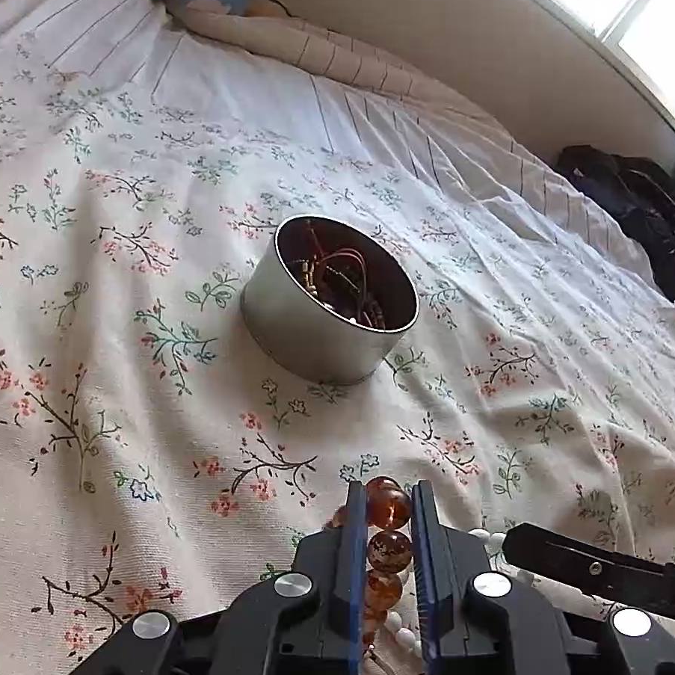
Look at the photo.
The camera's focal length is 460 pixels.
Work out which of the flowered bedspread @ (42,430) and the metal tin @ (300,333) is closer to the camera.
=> the flowered bedspread
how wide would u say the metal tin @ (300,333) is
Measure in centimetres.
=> 9.0 cm
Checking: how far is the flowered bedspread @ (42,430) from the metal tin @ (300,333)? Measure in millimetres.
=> 139 mm
